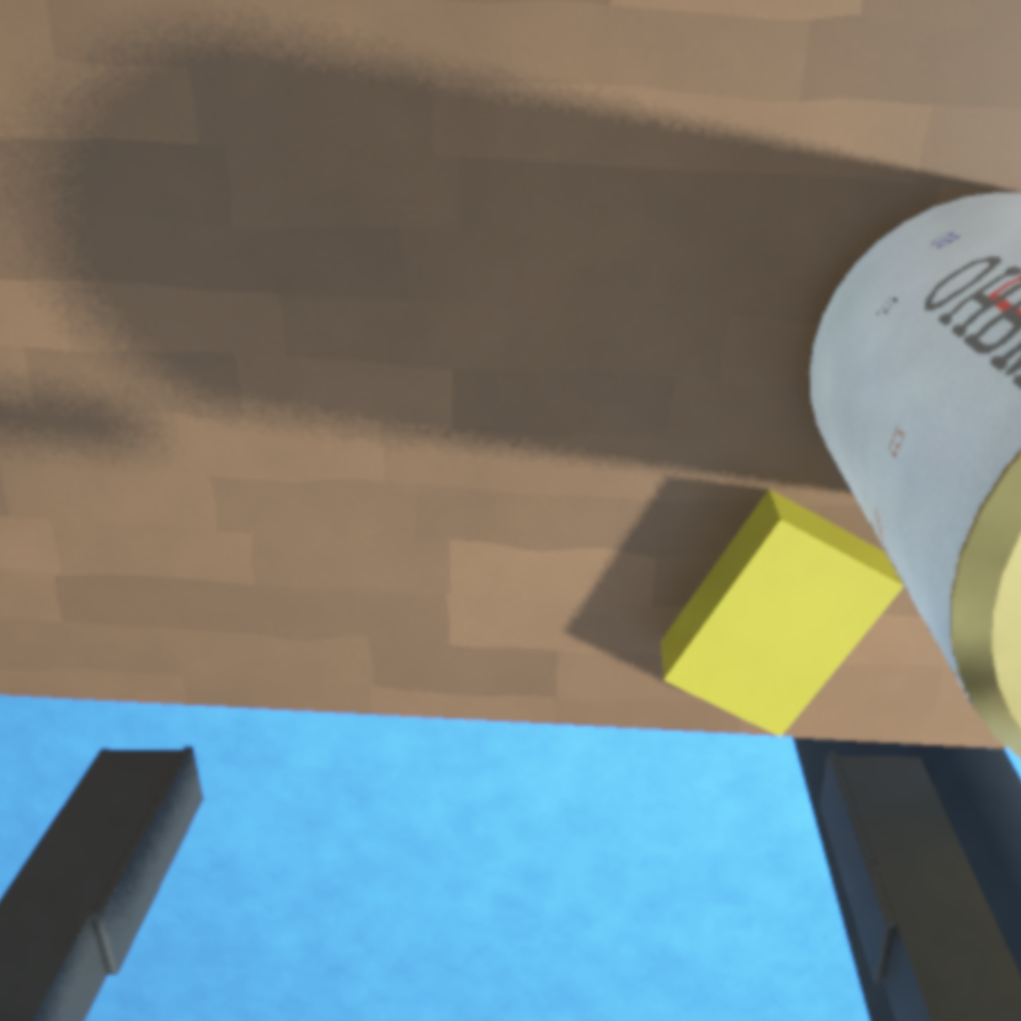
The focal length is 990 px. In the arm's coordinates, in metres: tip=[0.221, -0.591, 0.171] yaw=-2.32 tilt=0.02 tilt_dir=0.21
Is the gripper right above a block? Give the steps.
Block: pixel (777, 615)
Where the gripper would land: (544, 504)
Offset right in the picture ≈ 0.057 m
Offset up in the picture ≈ -0.020 m
Picture right, in the arm's axes = (cos(yaw), sin(yaw)) = (cos(-2.32), sin(-2.32)) = (-0.681, -0.732)
Picture up, in the arm's axes = (-sin(yaw), cos(yaw)) = (0.732, -0.681)
Move = offset right × picture right + offset up × picture up = 0.057 × (-0.681, -0.732) + (-0.020) × (0.732, -0.681) = (-0.053, -0.028) m
Goal = tip + move = (0.221, -0.591) + (-0.053, -0.028) = (0.168, -0.619) m
Distance to move = √((-0.053)² + (-0.028)²) = 0.060 m
Lined up (within 0.02 m)? 0.060 ≥ 0.02, so no
